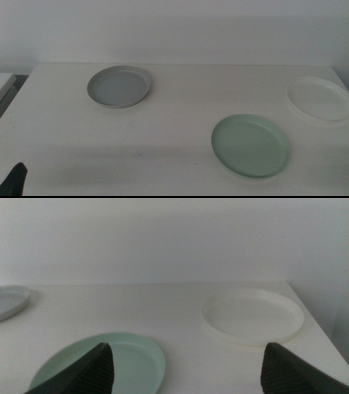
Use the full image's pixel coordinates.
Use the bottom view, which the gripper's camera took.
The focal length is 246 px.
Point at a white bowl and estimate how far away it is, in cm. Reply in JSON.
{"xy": [252, 315], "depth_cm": 49.7}
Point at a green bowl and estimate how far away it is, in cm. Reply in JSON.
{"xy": [134, 365], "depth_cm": 38.5}
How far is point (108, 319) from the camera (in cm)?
50.8
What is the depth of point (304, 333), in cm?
43.8
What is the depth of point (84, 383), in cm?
8.6
